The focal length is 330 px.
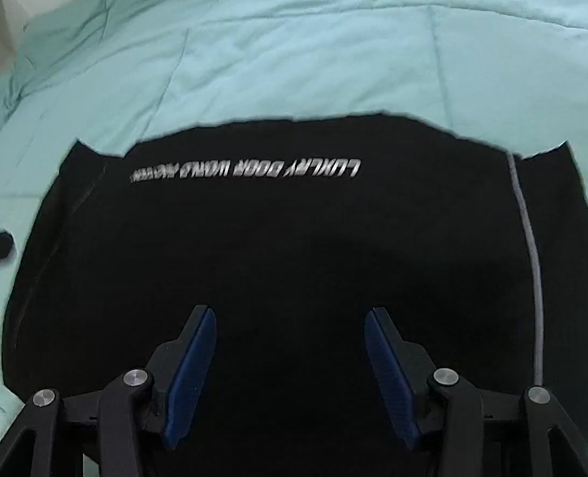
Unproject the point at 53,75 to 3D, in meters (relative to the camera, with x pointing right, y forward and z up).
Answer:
(-0.653, 0.639, 0.441)

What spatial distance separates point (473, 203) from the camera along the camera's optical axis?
0.194m

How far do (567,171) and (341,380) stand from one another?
232 millimetres

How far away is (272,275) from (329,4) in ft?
1.391

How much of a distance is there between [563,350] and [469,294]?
0.077 meters

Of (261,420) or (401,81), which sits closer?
(261,420)

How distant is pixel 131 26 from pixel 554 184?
814mm

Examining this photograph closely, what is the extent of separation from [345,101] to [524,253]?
0.231 metres

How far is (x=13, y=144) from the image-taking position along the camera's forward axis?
1.869 ft

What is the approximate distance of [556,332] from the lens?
0.148 m

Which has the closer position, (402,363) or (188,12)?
(402,363)

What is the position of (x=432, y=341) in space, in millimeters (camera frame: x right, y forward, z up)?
(77, 166, -57)

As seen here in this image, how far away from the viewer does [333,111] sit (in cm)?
31.8

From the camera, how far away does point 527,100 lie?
0.841 ft

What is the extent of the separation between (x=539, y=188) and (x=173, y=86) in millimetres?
457

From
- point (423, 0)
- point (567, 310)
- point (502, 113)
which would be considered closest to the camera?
point (567, 310)

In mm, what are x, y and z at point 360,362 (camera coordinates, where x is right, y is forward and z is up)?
(35, 165, -66)

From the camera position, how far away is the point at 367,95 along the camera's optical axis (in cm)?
31.5

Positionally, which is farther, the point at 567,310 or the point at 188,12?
the point at 188,12

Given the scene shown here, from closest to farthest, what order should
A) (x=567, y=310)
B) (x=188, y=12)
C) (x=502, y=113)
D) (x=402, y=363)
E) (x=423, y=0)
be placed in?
(x=402, y=363)
(x=567, y=310)
(x=502, y=113)
(x=423, y=0)
(x=188, y=12)

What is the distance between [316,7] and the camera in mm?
399

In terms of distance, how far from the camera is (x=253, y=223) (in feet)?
0.691

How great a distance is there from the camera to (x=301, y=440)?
153 millimetres
